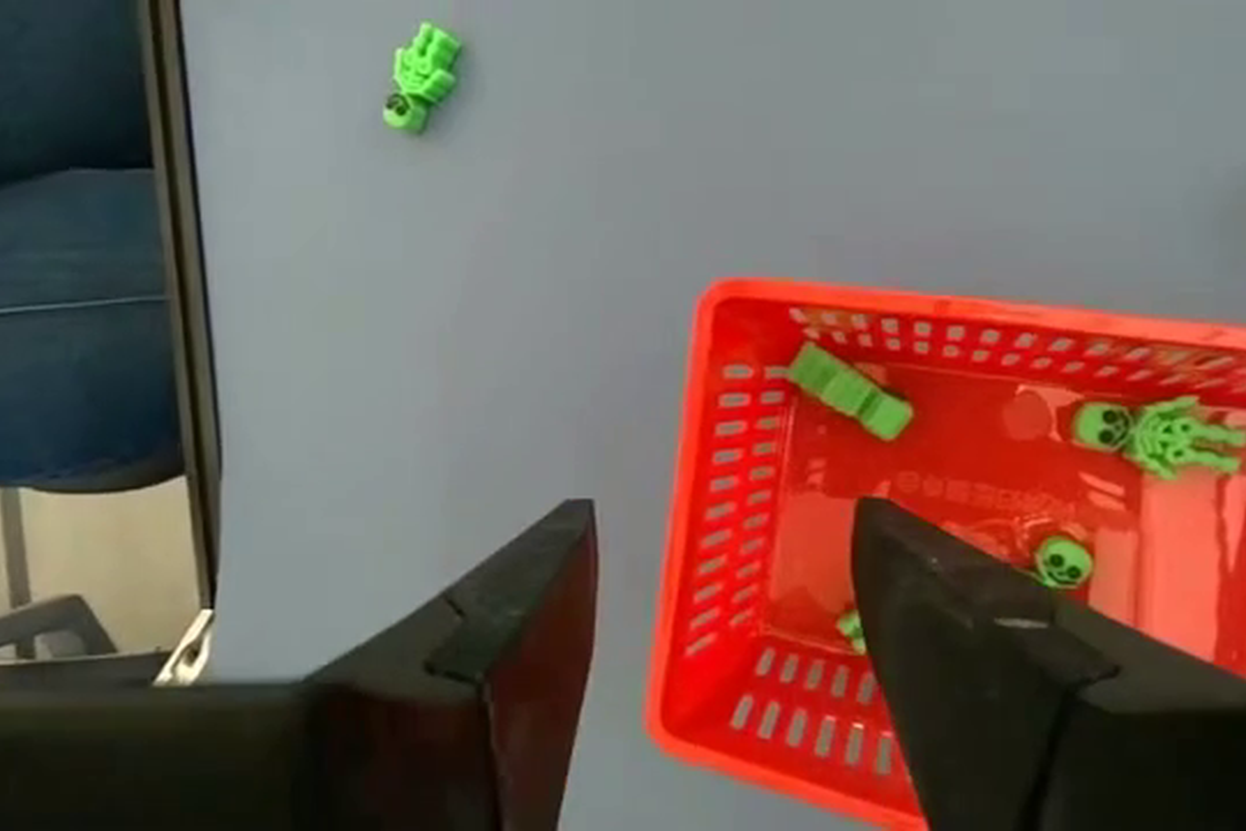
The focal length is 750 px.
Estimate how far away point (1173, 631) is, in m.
0.18
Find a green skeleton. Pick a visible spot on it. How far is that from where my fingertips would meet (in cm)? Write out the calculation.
Where the fingertips would meet: at (730, 541), depth ≈ 10.9 cm
Green skeleton: at (1159, 435), depth ≈ 17.2 cm
Ahead = object depth - fingertip depth = 17.2 - 10.9 = 6.3 cm
Right of the fingertips ≈ 10.6 cm
Down from the fingertips ≈ -1.4 cm
Distance = sqrt(ahead^2 + right^2 + down^2) = sqrt(6.3^2 + 10.6^2 + (-1.4)^2) = 12.4 cm
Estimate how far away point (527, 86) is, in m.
0.24
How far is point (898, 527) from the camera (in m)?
0.10
